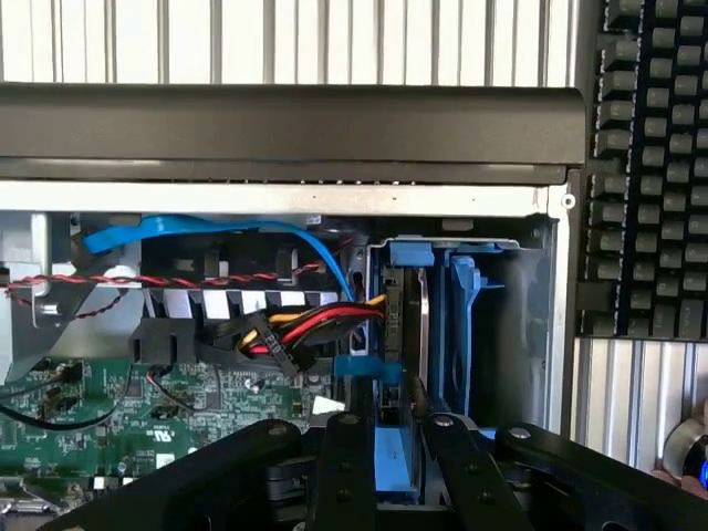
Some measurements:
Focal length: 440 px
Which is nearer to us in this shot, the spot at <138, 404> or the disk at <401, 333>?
the disk at <401, 333>
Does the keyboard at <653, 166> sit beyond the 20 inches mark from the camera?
no
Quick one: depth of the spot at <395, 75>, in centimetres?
approximately 32.8 centimetres
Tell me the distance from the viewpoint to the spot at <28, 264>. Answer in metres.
approximately 0.229 metres
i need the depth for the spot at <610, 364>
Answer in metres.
approximately 0.334 metres
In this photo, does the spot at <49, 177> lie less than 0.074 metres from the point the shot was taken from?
no
